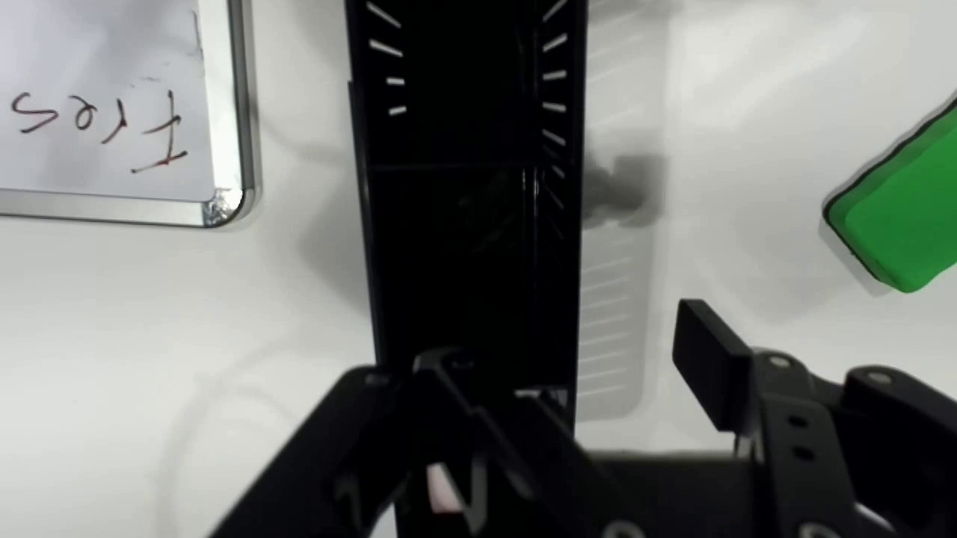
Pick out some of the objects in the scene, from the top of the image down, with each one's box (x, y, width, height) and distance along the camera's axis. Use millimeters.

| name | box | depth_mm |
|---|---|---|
| small whiteboard | [0, 0, 258, 227] | 250 |
| green whiteboard eraser | [824, 101, 133, 192] | 245 |

